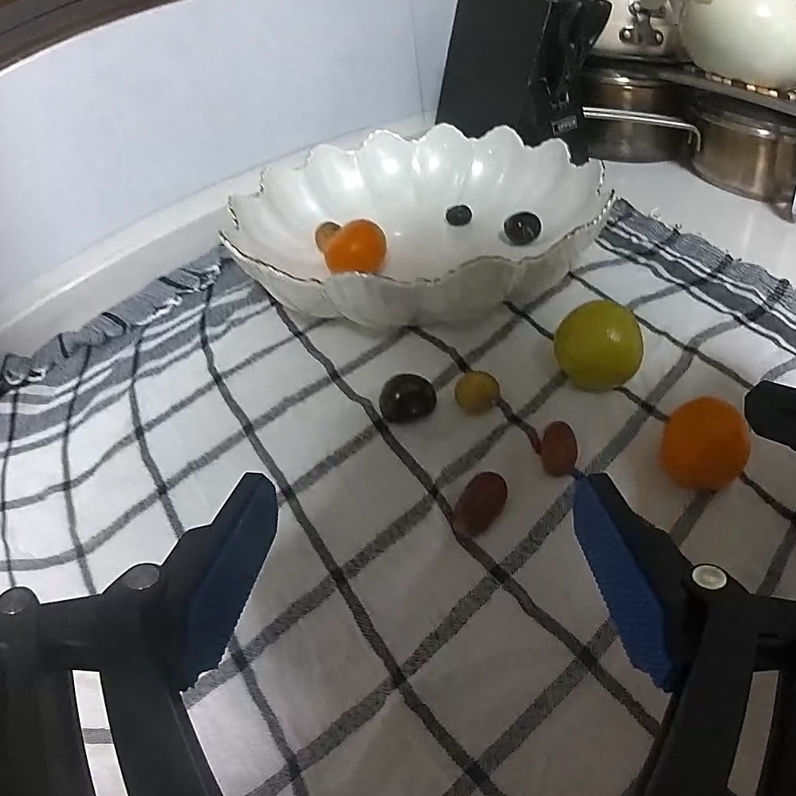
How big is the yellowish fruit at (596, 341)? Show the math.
Real size: about 4.6 cm
Opposite edges: (579, 306), (618, 385)
Apparent size = sqrt((618 - 579)^2 + (385 - 306)^2) = 88 px
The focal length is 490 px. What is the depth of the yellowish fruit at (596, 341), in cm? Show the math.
Distance = focal length * real size / apparent size = 490 * 4.6 / 88 = 25.6 cm
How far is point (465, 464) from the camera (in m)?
0.231
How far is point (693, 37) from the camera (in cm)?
37.3
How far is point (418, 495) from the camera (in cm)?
22.1
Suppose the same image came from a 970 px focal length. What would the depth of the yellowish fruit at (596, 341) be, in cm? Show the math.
Distance = focal length * real size / apparent size = 970 * 4.6 / 88 = 50.7 cm
